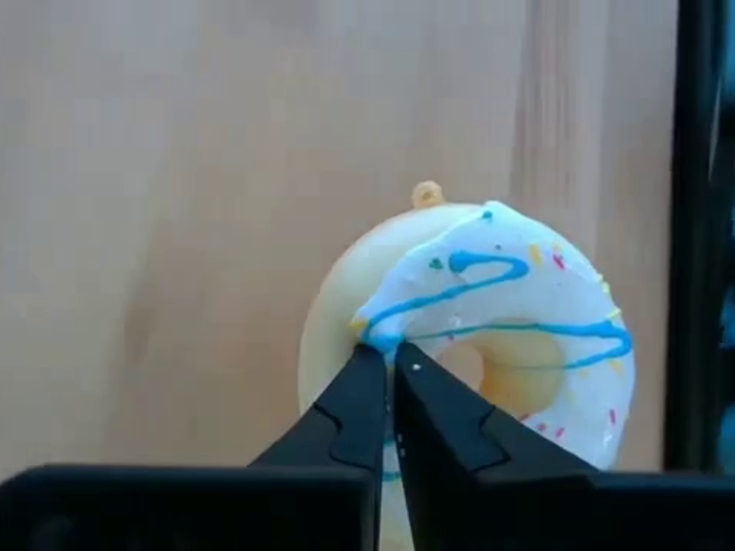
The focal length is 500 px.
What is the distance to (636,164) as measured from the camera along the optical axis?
0.244 m

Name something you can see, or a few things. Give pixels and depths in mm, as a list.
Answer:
- cream-white donut (489,331): 118 mm
- black frame rail (700,230): 244 mm

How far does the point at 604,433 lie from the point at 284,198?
12.2cm

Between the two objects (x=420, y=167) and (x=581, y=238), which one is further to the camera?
(x=581, y=238)

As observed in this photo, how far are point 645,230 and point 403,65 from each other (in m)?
0.135

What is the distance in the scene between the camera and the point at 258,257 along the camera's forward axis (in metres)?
0.171

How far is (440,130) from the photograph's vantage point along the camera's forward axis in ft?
0.680

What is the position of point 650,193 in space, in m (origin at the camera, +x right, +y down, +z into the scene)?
(0.132, -0.038, 0.244)

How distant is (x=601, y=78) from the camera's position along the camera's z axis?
0.245m

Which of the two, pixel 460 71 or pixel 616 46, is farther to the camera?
pixel 616 46

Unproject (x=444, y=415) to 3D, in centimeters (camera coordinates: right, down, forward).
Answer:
(1.1, 2.0, 7.3)

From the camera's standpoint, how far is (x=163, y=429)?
0.151 meters

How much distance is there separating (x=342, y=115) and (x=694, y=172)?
0.175 metres

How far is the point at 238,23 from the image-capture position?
182mm

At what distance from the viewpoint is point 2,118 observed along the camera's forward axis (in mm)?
147

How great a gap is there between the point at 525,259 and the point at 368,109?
0.108 m

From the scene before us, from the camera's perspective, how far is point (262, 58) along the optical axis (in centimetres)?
18.3

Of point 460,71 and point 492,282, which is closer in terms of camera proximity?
point 492,282
